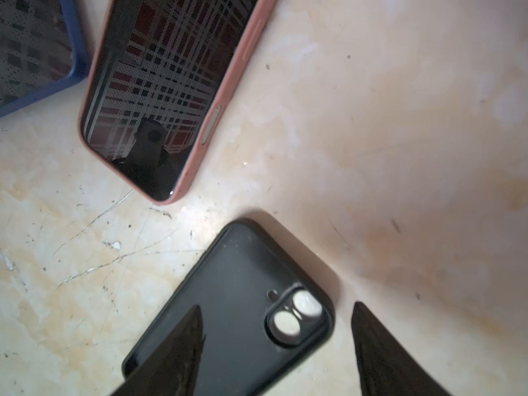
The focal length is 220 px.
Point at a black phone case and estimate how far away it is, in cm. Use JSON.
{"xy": [245, 266], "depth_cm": 12.5}
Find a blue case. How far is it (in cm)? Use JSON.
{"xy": [18, 40], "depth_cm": 12.9}
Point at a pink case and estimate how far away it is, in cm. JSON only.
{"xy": [214, 117], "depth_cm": 11.0}
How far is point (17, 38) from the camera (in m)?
0.129
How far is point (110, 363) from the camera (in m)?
0.169
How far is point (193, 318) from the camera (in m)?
0.083
